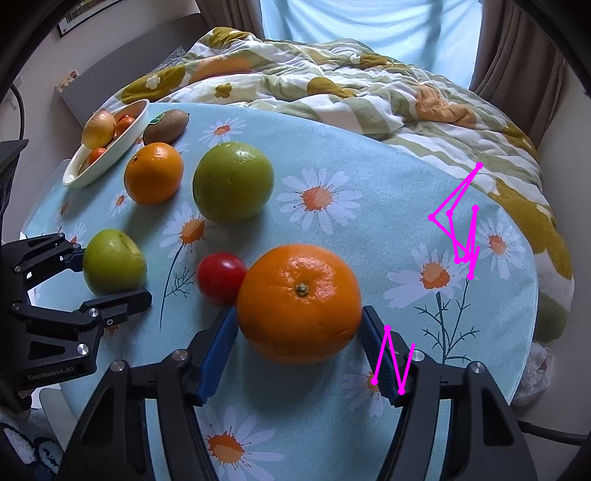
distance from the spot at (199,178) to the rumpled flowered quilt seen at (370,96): 52.6 centimetres
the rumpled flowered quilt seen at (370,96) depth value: 44.5 centimetres
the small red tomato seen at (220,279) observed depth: 11.5 centimetres
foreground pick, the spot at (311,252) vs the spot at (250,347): The spot at (311,252)
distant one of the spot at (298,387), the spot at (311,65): The spot at (311,65)
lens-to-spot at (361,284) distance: 13.2 centimetres
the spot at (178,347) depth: 12.5 centimetres
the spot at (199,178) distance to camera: 12.7 centimetres
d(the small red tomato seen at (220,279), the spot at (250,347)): 4.4 centimetres
